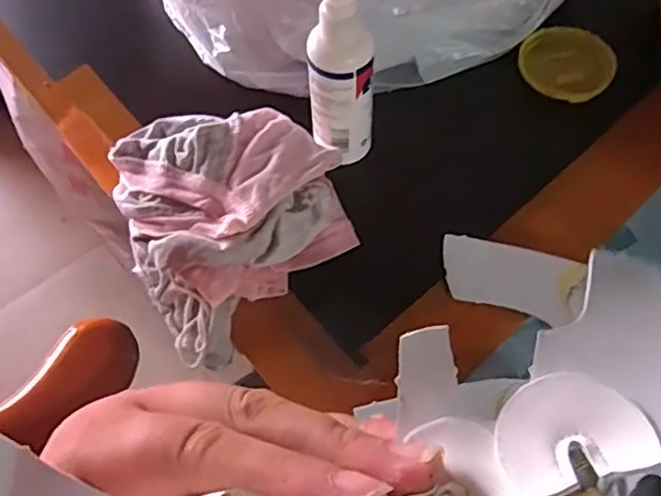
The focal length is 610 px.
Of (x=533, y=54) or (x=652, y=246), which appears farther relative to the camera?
(x=533, y=54)

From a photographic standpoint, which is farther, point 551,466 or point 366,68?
point 366,68

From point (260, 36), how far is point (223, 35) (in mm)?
31

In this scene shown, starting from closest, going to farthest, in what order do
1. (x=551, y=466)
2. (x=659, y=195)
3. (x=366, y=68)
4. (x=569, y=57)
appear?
(x=551, y=466)
(x=366, y=68)
(x=659, y=195)
(x=569, y=57)

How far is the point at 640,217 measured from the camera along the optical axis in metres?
0.372

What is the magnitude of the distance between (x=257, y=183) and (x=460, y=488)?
8.44 inches

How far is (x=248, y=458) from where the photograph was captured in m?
0.151

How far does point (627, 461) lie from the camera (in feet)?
0.462

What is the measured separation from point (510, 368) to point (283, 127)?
0.185m

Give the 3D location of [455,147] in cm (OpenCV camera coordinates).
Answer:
(8.5, -6.8, 41.6)

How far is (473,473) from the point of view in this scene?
153 mm

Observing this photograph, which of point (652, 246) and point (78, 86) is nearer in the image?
point (652, 246)

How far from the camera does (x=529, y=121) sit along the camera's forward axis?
0.418 meters

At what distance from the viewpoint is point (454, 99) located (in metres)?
0.430

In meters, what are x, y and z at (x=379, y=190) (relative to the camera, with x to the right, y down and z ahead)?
(0.032, -0.037, 0.399)

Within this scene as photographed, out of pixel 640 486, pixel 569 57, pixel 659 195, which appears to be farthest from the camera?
pixel 569 57

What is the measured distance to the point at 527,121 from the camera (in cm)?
41.8

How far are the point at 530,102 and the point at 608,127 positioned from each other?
53 mm

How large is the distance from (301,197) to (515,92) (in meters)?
0.187

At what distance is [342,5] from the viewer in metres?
0.310

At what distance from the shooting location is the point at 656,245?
1.192ft

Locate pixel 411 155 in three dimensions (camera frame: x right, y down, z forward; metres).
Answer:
(0.055, -0.062, 0.414)

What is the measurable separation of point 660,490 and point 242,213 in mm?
246
